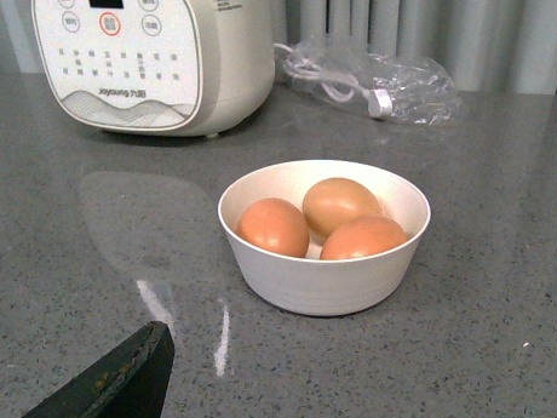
viewer distance to the spot at pixel (181, 360): 23.5 centimetres
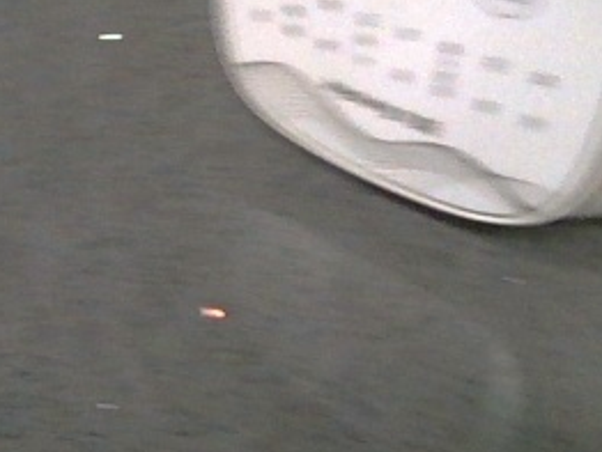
viewer distance to the spot at pixel (476, 379): 31.1 centimetres
